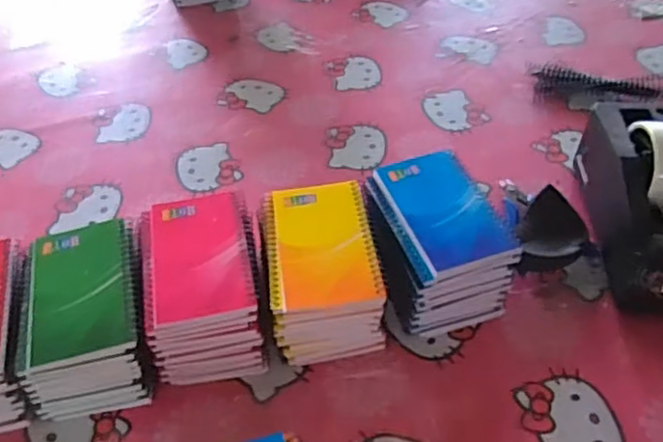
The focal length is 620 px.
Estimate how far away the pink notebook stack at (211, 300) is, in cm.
55.8
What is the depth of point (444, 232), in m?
0.538
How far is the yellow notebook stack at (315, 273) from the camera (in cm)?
56.6
